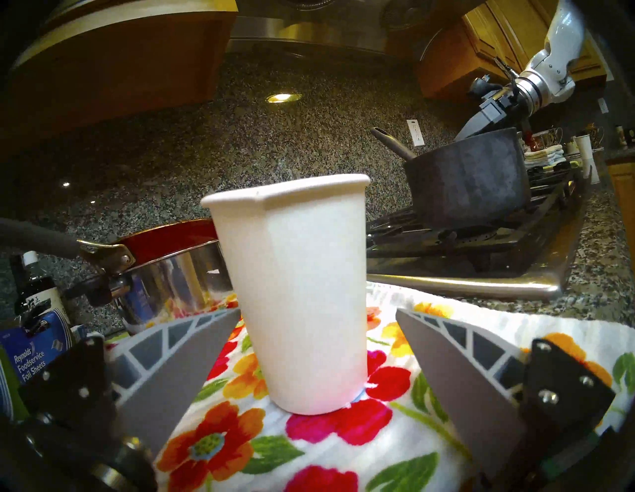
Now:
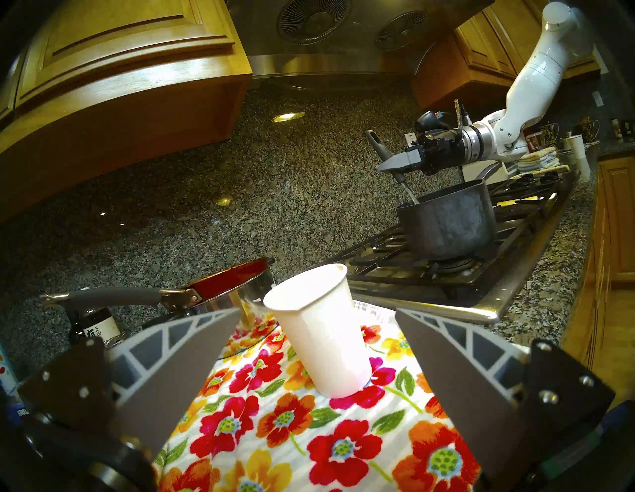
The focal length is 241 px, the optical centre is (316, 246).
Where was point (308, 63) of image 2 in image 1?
[307, 32]
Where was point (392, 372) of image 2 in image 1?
[403, 376]
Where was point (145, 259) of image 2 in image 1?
[102, 227]
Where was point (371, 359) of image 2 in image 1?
[368, 354]
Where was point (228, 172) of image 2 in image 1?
[206, 136]
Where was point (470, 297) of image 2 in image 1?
[510, 266]
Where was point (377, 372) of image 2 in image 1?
[376, 375]
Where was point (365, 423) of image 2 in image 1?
[350, 476]
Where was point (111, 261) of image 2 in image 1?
[65, 226]
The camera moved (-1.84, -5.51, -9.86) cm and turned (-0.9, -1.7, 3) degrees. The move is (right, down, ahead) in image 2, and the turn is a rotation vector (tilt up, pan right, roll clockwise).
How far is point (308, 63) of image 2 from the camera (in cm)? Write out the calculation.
Match in image 1: (307, 32)
Lens distortion: too large to triangulate
Estimated depth ≈ 72.0 cm
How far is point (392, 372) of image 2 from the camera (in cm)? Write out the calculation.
Match in image 1: (403, 376)
Lens distortion: small
Corrected for the turn = (403, 376) rotated by (0.9, 1.7, -3) degrees = (417, 368)
Disparity in x = 417 − 392 = 25 px
Pixels from centre = 417 − 316 = 101 px
Depth = (focal length × move right − pixels from centre × move ahead) ÷ disparity = (241 × (-1.84) − 101 × (-9.86)) ÷ 25 = (-443.44 − (-995.86)) ÷ 25 = 552.42 ÷ 25 = 22.1 cm
